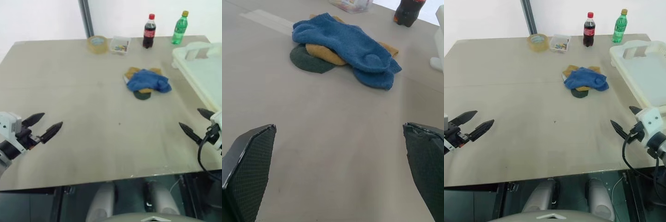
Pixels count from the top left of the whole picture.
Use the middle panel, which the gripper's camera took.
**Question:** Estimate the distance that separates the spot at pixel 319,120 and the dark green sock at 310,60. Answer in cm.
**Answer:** 11.1

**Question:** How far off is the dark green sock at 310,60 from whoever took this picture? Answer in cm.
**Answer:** 27.1

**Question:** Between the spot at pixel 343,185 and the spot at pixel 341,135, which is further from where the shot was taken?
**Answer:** spot at pixel 341,135

